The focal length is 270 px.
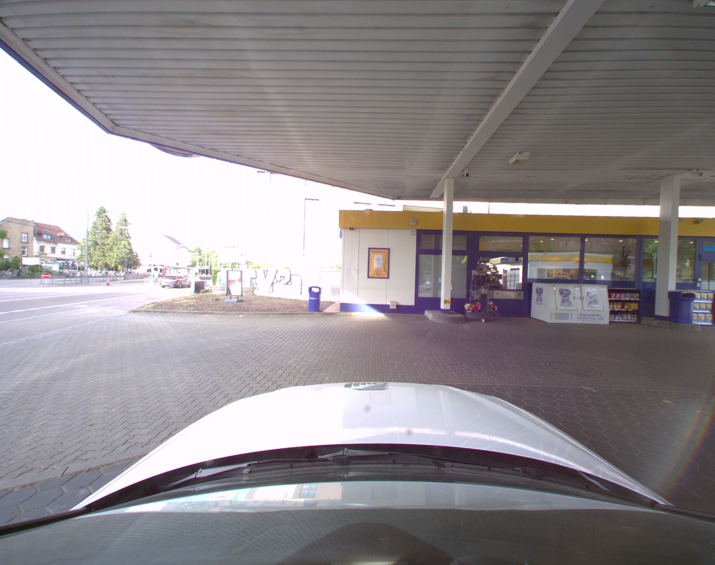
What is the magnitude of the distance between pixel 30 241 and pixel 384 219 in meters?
92.8

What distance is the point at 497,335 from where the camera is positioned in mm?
6639

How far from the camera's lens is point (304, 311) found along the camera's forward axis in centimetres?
993

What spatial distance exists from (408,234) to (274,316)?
546 cm

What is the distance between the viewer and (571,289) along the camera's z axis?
8.26 metres

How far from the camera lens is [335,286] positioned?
14272mm

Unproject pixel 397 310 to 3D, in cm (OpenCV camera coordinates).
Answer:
(121, 103, 936)

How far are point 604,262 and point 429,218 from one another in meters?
11.0

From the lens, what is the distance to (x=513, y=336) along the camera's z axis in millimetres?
6479

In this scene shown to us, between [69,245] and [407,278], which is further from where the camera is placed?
[69,245]

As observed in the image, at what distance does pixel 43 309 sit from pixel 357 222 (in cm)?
1507

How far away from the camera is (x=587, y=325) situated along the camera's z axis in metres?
7.97

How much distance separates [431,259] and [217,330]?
7.08 meters

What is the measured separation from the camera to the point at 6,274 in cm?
3344

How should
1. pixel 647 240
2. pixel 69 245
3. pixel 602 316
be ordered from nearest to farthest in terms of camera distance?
pixel 602 316, pixel 647 240, pixel 69 245

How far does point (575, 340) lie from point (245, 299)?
555 inches

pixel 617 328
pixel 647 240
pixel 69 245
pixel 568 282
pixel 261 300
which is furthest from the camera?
pixel 69 245

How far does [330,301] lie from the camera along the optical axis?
14309 millimetres

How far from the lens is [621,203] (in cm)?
1057

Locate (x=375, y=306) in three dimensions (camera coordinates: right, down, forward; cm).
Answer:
(46, 89, 941)

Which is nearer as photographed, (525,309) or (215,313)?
(525,309)

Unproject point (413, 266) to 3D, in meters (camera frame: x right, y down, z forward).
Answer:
(1.76, -0.50, 9.32)

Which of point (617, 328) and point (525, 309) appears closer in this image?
point (617, 328)
